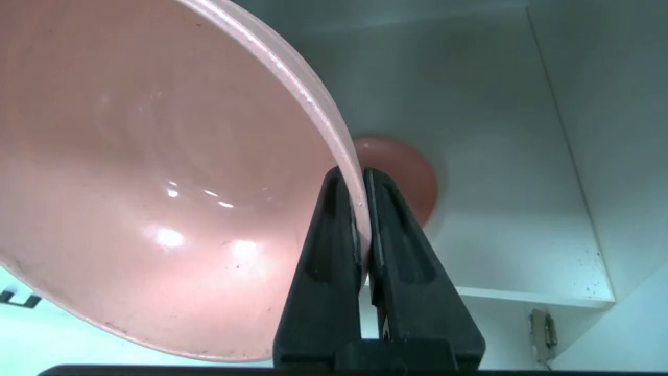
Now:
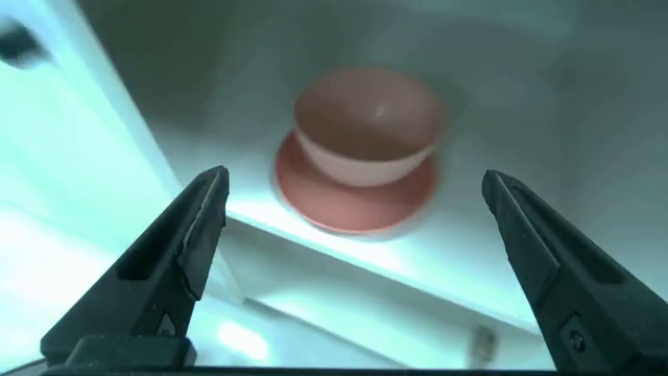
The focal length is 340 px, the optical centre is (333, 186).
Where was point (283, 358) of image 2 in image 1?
out of view
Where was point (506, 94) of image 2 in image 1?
[489, 79]
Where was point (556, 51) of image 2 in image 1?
[525, 22]
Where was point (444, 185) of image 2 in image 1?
[453, 185]
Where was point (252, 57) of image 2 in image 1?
hidden
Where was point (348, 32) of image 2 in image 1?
[323, 69]
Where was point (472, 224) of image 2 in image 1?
[491, 216]
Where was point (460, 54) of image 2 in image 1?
[434, 55]
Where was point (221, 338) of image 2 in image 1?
out of view
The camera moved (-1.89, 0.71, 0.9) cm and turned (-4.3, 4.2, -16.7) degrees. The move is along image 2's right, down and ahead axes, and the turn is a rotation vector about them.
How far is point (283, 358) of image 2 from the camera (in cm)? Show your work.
Match in image 1: out of view, so can't triangulate
Depth by eye ≈ 63.8 cm
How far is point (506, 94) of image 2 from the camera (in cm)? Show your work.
Match in image 1: (489, 79)
Lens distortion: small
Without the rotation = (489, 79) rotated by (4.3, -4.2, 16.7) degrees = (490, 101)
Parallax in x = 490 − 506 = -16 px
Pixels from centre = 490 − 333 = 157 px
Depth = (focal length × move right − pixels from centre × move ahead) ÷ parallax = (340 × (-1.89) − 157 × 0.9) ÷ (-16) = (-642.6 − 141.3) ÷ (-16) = -783.9 ÷ (-16) = 49.0 cm
